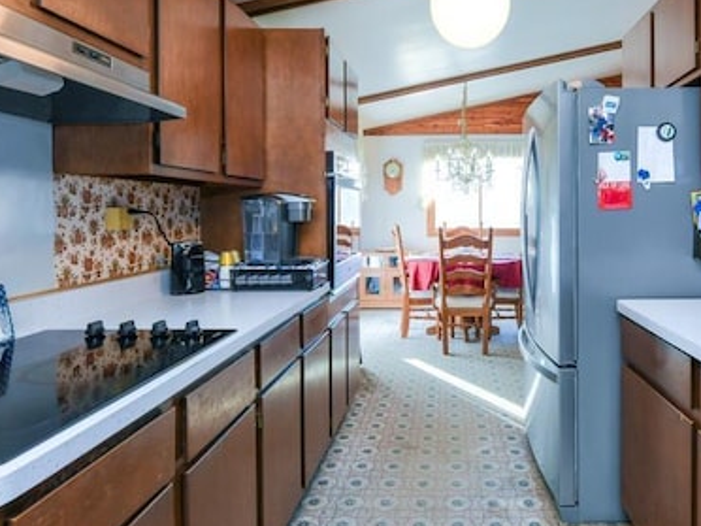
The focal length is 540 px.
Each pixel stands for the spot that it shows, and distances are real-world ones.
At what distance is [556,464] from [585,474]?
0.36 feet

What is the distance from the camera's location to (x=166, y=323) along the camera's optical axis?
1748 mm

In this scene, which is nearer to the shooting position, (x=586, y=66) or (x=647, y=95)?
(x=647, y=95)

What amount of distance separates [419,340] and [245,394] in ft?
11.3

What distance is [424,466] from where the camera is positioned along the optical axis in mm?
2566

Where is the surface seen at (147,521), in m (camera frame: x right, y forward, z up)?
(-0.38, 1.16, -0.49)

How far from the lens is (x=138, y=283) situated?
2265mm

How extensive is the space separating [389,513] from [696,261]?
1534 millimetres

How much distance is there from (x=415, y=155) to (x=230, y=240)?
15.1 ft

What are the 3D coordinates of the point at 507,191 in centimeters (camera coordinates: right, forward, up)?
(208, 682, 94)

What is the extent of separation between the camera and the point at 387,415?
3205mm

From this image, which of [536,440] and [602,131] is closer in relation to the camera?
[602,131]

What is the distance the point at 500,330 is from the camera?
5157mm

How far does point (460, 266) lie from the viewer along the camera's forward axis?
4388mm

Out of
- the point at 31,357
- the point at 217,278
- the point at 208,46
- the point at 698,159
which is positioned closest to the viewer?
the point at 31,357

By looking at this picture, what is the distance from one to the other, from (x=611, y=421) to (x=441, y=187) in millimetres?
5238

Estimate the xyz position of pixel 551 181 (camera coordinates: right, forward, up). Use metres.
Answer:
(0.79, 2.00, 0.32)

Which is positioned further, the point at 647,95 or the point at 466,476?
the point at 466,476

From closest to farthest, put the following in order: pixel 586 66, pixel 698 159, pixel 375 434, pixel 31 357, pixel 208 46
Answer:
pixel 31 357 → pixel 698 159 → pixel 208 46 → pixel 375 434 → pixel 586 66

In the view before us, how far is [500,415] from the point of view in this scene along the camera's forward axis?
3.08m

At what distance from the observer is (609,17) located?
163 inches

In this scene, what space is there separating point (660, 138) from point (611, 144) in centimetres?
18

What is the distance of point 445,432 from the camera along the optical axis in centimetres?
292
